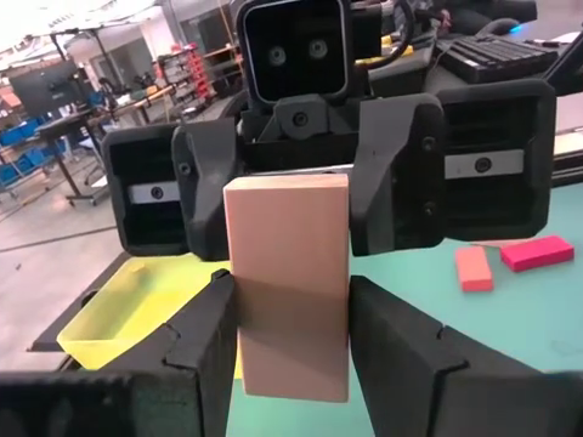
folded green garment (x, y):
folded green garment not found
